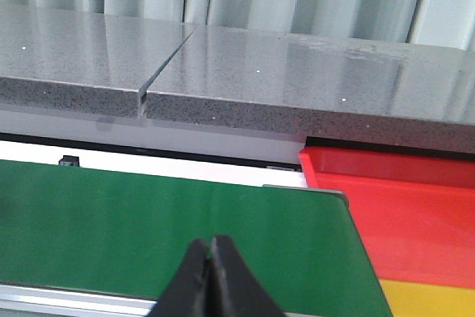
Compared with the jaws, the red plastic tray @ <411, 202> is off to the right.
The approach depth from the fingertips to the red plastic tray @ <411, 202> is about 34.0 cm.
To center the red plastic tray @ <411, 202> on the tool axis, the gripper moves 24.4 cm right and 15.1 cm down.
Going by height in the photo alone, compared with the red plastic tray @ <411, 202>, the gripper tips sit lower.
